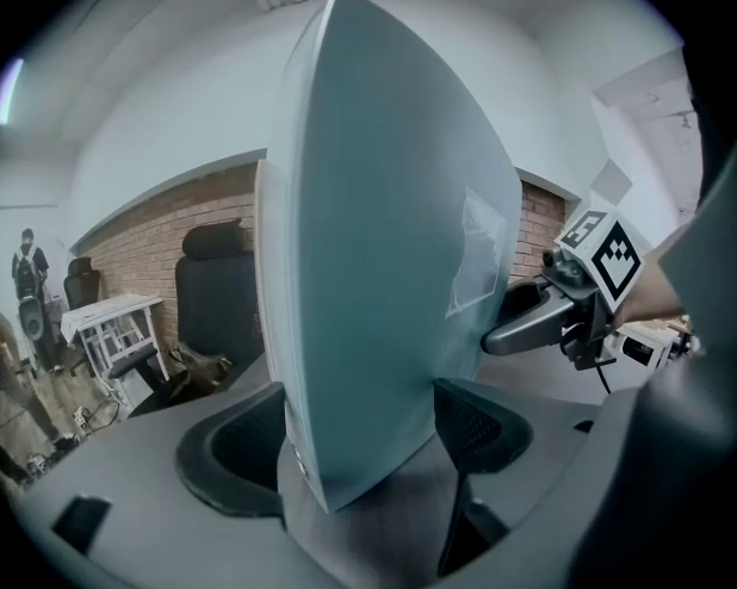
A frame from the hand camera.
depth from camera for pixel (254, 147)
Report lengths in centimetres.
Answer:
Around 53.5 cm.
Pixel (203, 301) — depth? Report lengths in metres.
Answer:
0.639 m.
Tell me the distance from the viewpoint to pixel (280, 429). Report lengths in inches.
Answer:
Maybe 2.6 in.
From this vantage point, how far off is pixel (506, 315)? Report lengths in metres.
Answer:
Approximately 0.211 m.
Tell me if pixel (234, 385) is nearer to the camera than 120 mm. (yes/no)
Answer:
no
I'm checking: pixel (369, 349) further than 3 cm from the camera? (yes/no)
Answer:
yes
